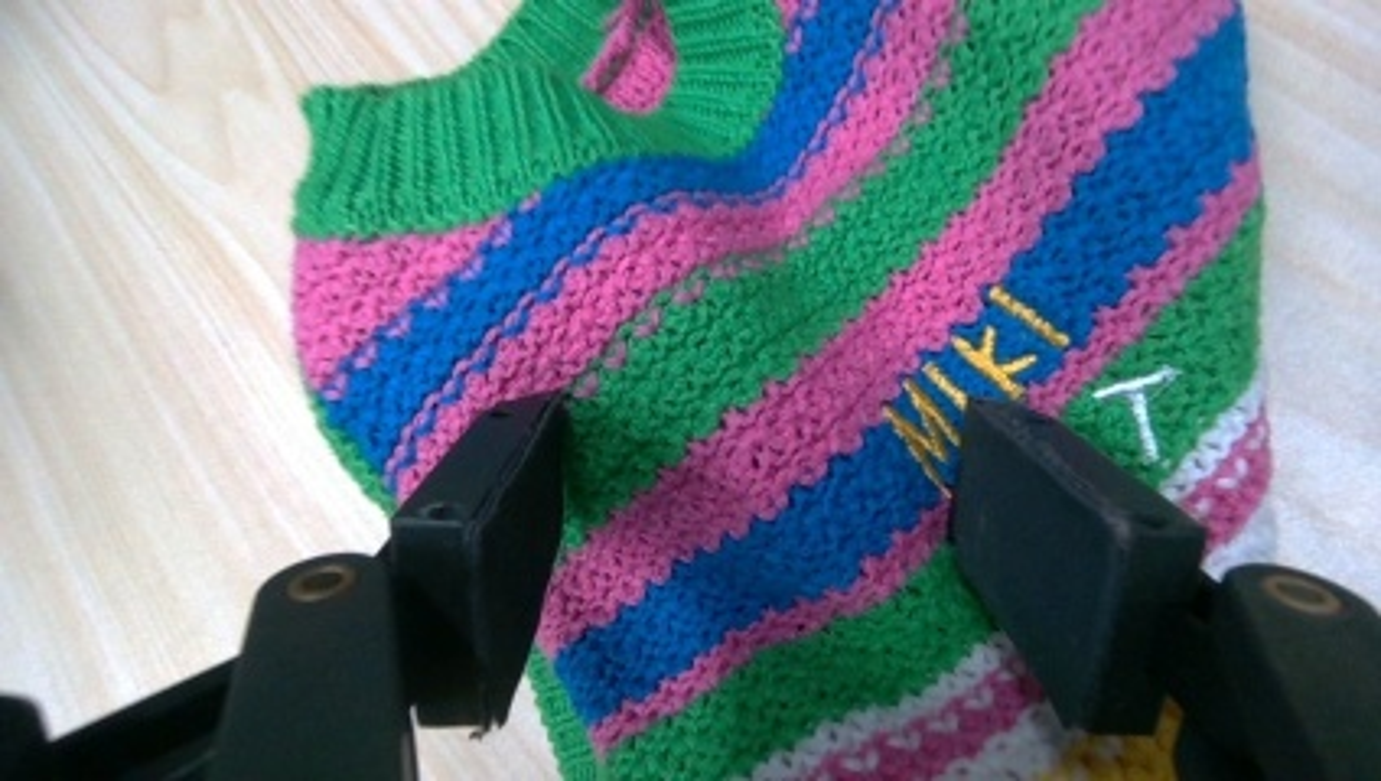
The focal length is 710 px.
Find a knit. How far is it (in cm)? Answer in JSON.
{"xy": [789, 219], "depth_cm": 10.9}
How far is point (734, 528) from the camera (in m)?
0.091
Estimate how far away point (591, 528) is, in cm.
9.5
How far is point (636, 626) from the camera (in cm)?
9.3
